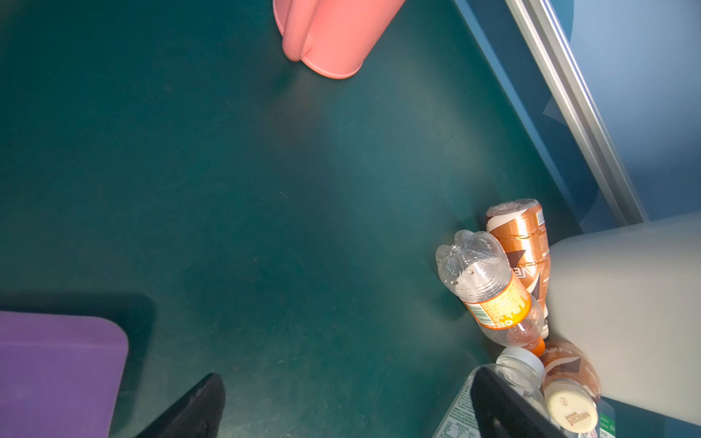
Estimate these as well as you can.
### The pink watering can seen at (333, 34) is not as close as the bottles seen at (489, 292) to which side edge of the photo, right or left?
right

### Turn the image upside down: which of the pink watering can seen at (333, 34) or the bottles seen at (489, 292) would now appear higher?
the bottles

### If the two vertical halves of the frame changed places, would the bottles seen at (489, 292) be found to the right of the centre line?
no

